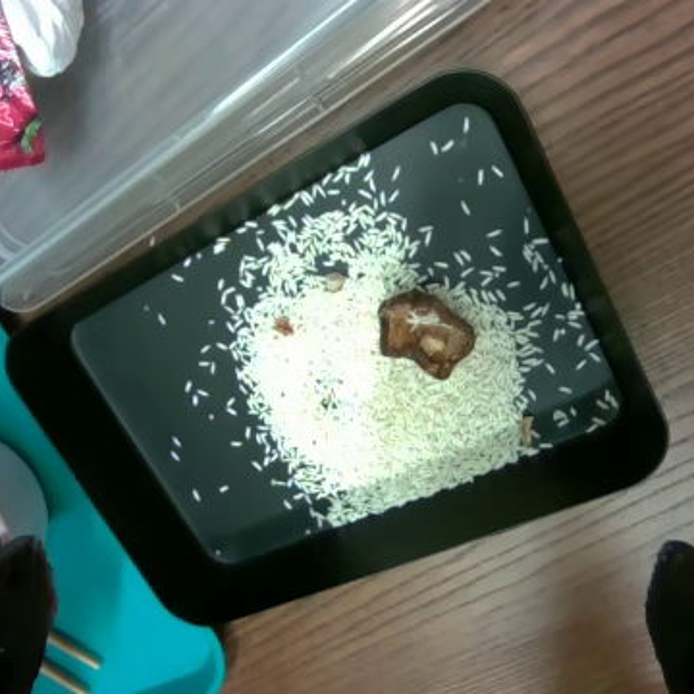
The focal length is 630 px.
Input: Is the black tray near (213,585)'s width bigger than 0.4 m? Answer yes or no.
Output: no
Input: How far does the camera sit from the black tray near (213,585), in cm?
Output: 36.0 cm
